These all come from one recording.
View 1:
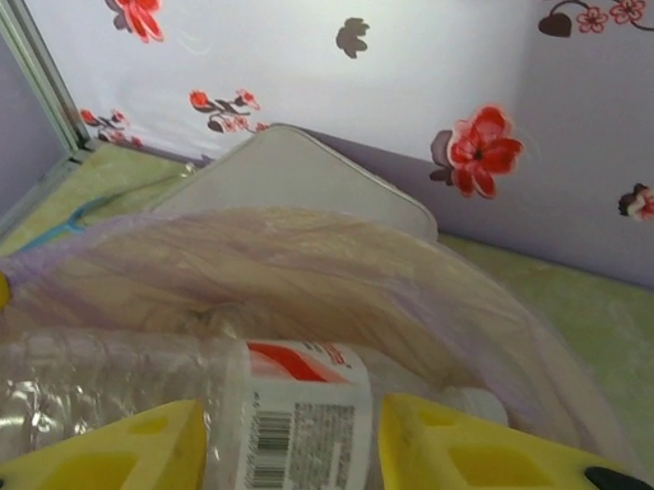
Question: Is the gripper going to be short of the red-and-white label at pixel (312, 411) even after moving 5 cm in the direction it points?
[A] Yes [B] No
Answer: [A] Yes

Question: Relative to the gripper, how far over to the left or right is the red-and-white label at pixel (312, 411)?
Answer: right by 0.8 cm

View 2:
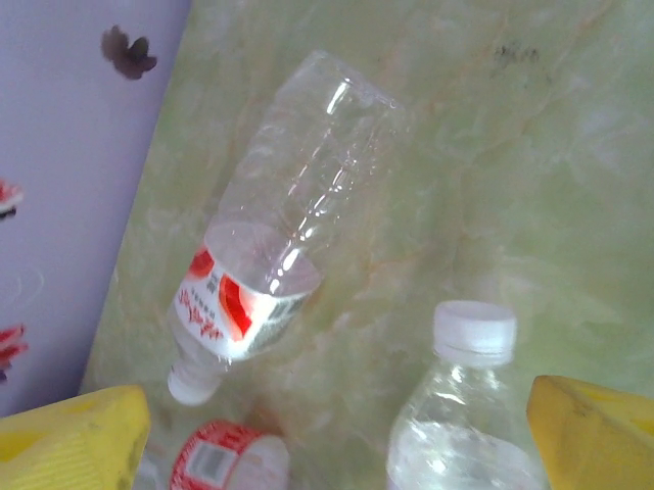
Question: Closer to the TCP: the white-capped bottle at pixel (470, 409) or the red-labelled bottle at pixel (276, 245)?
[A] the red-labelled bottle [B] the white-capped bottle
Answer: [A] the red-labelled bottle

